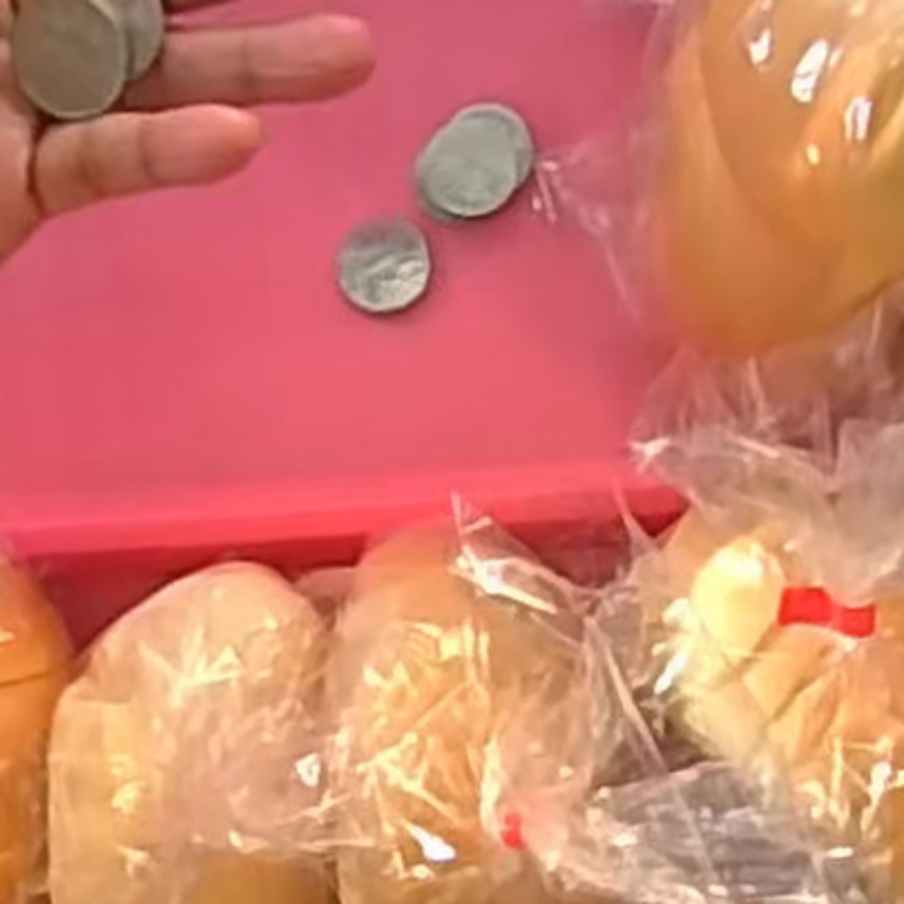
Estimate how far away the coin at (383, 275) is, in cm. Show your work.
Endpoints: (382, 218), (382, 321)
True span ≈ 2.7 cm
Span in pixels = 321 - 218 = 103 px
Focal length ≈ 1700 px
Depth = focal length * true span / span in pixels = 1700 * 2.7 / 103 = 44.6 cm
